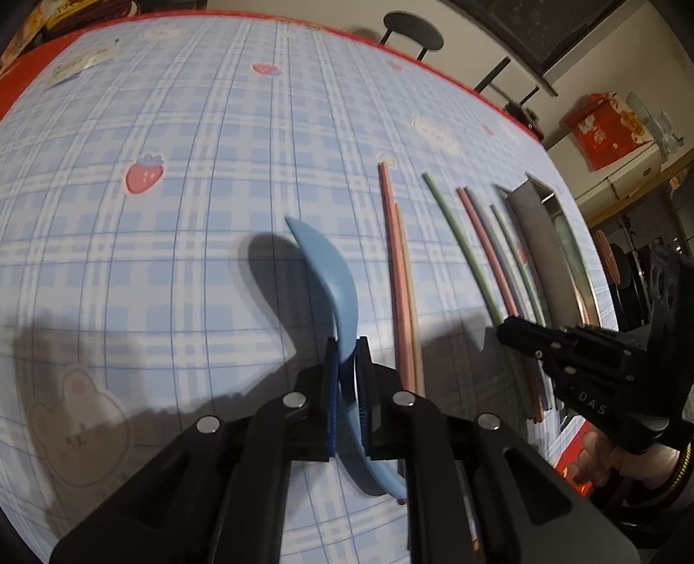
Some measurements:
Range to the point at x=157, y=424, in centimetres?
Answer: 8.4 centimetres
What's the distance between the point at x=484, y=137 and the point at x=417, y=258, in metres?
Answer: 0.296 metres
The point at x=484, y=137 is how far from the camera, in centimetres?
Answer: 32.9 centimetres
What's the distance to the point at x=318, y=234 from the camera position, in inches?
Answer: 4.8 inches
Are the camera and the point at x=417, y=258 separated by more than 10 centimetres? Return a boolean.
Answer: true
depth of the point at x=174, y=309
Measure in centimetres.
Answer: 10.4 centimetres
